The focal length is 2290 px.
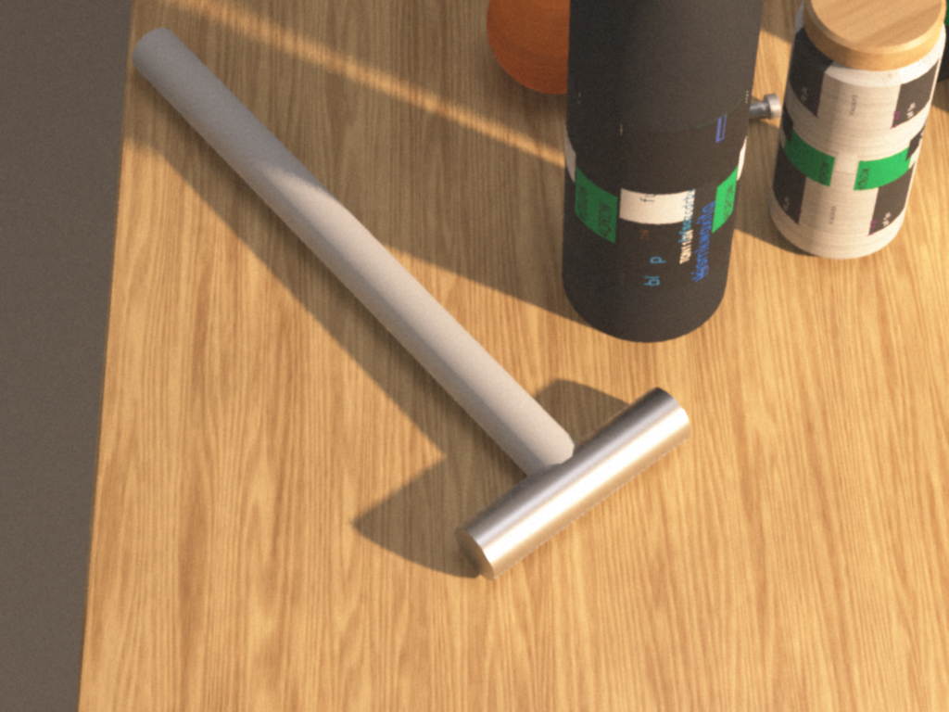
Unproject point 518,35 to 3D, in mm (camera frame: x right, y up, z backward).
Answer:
(21, 150, -1072)

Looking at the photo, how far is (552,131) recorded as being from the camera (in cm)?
110.2

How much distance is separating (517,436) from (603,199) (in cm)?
10.8

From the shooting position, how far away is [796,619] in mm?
955

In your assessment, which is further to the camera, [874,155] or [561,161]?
[561,161]

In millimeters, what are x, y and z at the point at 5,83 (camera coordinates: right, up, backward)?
(-456, 264, -2225)

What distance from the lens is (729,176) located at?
956mm

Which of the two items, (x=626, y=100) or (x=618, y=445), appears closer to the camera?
(x=626, y=100)

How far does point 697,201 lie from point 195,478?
0.817ft

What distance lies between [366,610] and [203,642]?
0.069m

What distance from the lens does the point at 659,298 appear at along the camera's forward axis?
100.4cm

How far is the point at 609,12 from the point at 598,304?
0.596 ft

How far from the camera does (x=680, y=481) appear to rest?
993 millimetres

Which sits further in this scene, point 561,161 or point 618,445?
point 561,161

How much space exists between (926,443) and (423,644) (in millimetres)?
239

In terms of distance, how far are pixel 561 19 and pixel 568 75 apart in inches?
5.48

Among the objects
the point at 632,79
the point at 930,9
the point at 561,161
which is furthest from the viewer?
the point at 561,161

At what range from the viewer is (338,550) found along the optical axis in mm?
977

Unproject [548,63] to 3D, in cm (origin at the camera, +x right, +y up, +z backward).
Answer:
(3.5, 13.7, -107.4)

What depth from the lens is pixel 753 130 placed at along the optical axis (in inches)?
43.33

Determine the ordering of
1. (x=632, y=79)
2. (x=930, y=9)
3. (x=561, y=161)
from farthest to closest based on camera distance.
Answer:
(x=561, y=161) → (x=930, y=9) → (x=632, y=79)

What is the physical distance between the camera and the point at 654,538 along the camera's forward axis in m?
0.978

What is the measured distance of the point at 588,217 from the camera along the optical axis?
0.976m
